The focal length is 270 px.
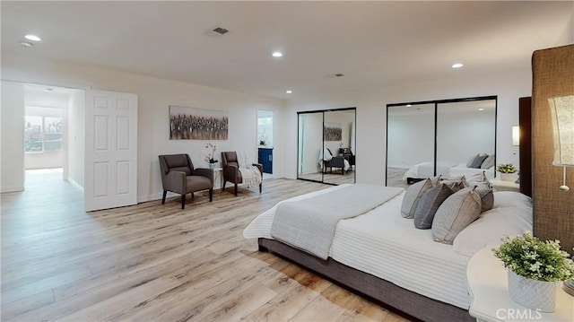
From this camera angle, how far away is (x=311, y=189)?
656cm

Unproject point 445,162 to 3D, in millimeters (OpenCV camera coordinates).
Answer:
(3193, 36, 5496)

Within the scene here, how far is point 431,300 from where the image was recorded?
174 cm

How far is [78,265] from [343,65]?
4.18 metres

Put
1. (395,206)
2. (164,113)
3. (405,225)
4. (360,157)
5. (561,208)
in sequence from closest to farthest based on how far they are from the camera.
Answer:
(561,208) < (405,225) < (395,206) < (164,113) < (360,157)

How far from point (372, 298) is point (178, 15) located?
3050 millimetres

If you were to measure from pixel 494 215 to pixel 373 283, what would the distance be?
99 centimetres

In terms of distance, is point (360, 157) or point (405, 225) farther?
point (360, 157)

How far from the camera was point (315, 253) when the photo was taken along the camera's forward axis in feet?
7.55

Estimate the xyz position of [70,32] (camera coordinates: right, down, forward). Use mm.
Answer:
(-2448, -1450, 3080)

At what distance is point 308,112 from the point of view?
7.68 m

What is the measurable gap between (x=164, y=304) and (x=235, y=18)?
2589 mm

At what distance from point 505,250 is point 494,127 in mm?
4816

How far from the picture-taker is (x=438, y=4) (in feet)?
7.78

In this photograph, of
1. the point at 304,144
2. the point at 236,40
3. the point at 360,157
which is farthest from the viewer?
the point at 304,144

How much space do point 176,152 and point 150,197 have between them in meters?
1.04

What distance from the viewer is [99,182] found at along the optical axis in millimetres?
4559

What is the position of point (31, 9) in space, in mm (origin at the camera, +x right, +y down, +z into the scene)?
(-2379, -1413, 2541)

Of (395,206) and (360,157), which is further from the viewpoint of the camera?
(360,157)

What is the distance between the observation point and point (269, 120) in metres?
9.23

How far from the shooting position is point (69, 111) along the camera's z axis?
749 centimetres

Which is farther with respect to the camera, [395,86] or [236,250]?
[395,86]

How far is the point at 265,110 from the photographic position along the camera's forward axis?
774cm
